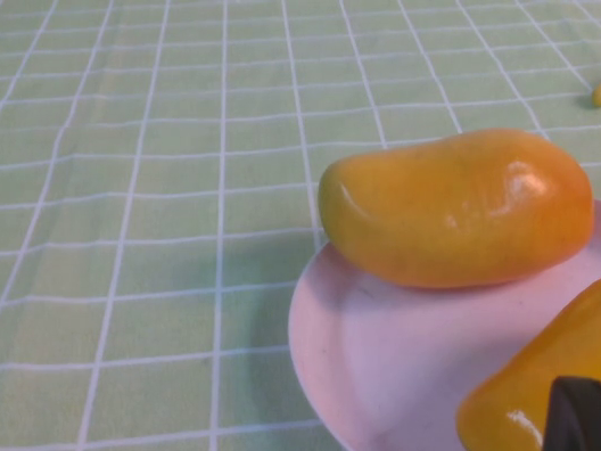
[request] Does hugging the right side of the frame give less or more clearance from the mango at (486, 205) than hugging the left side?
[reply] less
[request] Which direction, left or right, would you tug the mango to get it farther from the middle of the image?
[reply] right
